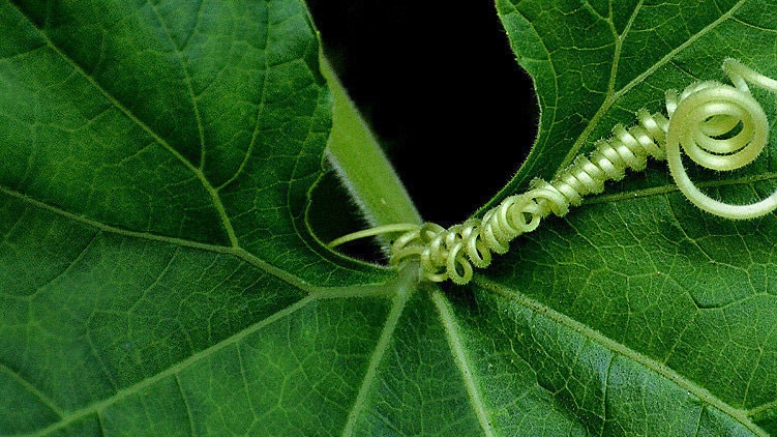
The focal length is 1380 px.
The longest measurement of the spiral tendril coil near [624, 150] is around 6.0 cm.
